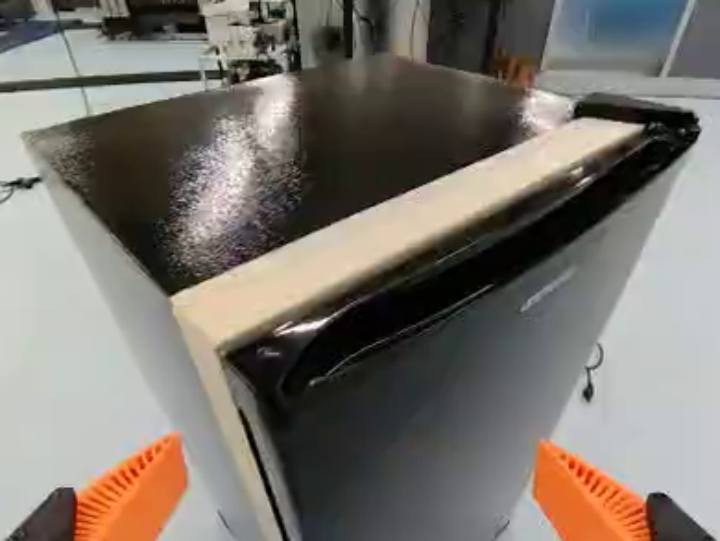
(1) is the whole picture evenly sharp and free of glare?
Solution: no, it's a bit soft overall and there's bright glare on the shiny black top.
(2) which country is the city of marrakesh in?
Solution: marrakesh is in morocco.
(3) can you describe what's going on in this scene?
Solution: a boxy appliance that looks like a mini fridge stands on a pale floor, with a glossy dark top, a cream strip along the front edge and a grey front. two orange gripper fingers poke in from the bottom corners. the background has some equipment and glass panels, and there are cables on the floor.
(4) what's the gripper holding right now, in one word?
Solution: nothing
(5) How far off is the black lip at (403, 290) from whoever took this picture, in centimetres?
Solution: 24.2
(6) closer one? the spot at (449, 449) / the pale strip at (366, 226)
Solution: pale strip
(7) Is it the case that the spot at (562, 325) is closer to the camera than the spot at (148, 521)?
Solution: No
